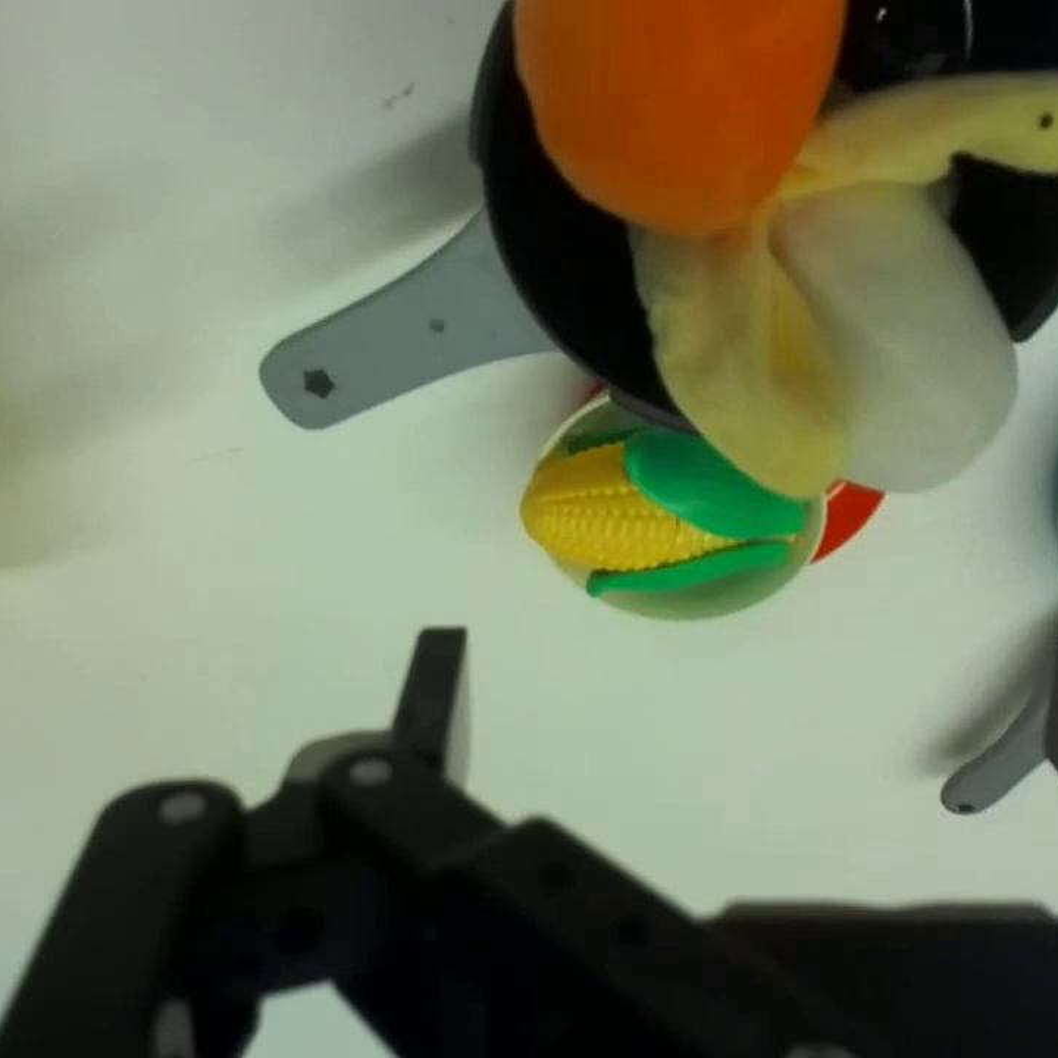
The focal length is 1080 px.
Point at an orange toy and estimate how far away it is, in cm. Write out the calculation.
Position in the image: (672, 83)
Edges: (537, 119), (816, 119)
Span in the image = 816 - 537 = 279 px
Real span ≈ 4.5 cm
Depth = focal length * real span / span in the image = 1080 * 4.5 / 279 = 17.4 cm
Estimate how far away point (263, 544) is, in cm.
38.0
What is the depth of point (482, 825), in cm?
10.2
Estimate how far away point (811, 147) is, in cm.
19.2
